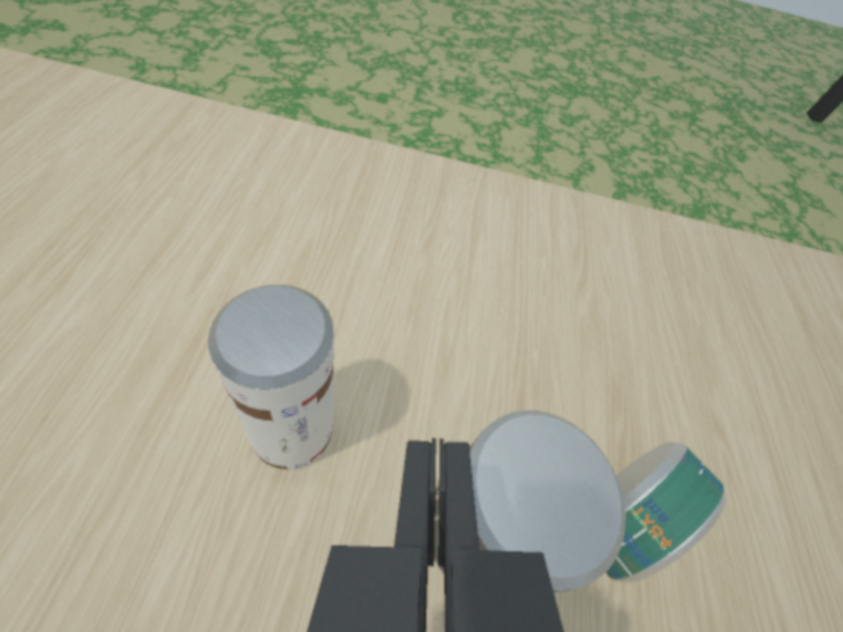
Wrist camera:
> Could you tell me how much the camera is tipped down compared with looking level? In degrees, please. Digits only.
56
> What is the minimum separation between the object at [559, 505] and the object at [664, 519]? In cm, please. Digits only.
1
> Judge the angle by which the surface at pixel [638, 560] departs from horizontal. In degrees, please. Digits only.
62
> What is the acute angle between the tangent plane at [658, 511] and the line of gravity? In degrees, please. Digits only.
62
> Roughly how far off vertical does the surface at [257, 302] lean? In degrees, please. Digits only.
90
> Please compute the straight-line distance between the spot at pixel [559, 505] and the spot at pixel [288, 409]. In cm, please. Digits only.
13
